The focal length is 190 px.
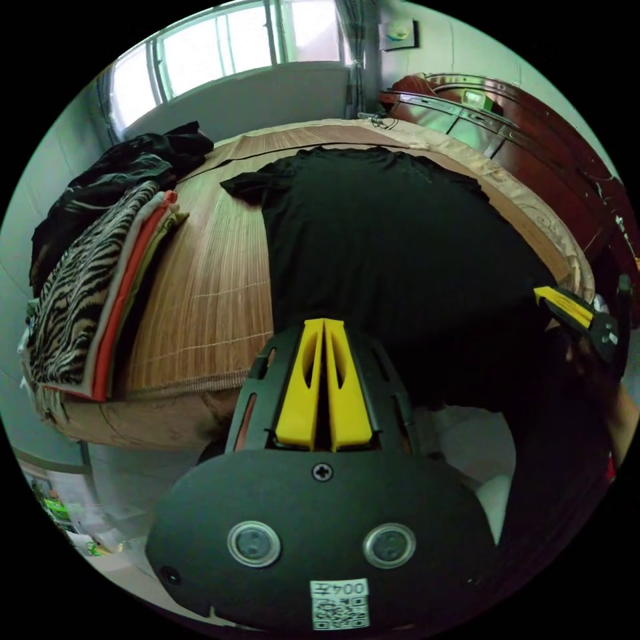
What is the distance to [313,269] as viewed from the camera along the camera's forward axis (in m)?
0.226

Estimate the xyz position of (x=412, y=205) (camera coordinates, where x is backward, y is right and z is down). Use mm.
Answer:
(-298, 175, -237)

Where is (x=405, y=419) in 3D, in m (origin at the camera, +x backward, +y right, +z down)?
(-0.067, 0.034, 0.038)

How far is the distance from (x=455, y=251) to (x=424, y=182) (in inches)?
11.43

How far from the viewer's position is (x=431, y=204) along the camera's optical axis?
30.4 centimetres

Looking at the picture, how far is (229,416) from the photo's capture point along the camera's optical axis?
0.596 ft

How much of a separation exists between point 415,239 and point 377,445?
0.283 meters

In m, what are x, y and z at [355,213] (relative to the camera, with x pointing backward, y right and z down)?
(-0.284, 0.055, -0.192)

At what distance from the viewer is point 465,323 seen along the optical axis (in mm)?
186

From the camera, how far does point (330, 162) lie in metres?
0.410

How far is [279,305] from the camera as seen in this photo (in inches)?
8.05

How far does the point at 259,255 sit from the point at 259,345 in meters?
0.138

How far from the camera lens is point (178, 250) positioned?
0.905ft

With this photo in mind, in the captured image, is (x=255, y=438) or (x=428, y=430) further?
(x=428, y=430)

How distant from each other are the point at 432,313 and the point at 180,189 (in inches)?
32.14

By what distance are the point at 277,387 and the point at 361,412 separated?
36 mm

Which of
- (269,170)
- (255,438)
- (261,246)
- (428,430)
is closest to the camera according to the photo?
(255,438)

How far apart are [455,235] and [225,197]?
0.498 meters

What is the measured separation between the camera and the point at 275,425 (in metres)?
0.063

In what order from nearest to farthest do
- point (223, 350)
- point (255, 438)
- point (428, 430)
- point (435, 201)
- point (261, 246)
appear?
point (255, 438) → point (223, 350) → point (261, 246) → point (435, 201) → point (428, 430)

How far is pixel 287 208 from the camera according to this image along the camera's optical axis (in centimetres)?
29.9

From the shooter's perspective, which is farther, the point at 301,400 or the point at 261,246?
the point at 261,246

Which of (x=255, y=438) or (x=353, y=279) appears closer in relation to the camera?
(x=255, y=438)
